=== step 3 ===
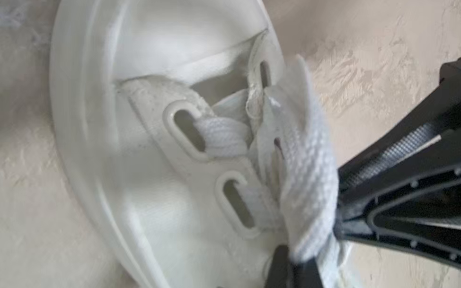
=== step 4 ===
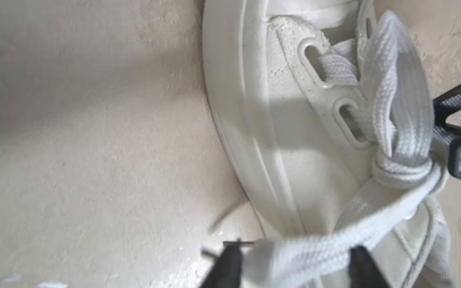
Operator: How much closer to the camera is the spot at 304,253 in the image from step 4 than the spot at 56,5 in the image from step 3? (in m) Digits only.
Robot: 0.029
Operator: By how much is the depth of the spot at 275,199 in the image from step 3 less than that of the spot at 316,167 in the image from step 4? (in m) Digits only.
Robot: 0.035
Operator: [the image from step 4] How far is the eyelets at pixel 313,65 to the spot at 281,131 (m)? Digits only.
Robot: 0.033
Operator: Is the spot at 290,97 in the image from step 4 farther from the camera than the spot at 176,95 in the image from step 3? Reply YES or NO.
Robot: YES.
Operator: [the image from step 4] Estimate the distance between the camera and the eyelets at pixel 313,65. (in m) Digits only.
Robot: 0.143
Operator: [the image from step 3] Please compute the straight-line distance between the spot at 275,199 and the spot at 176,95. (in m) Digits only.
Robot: 0.050
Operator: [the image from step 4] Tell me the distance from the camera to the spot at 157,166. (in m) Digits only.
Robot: 0.168
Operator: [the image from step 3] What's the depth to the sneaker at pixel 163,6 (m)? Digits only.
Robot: 0.115
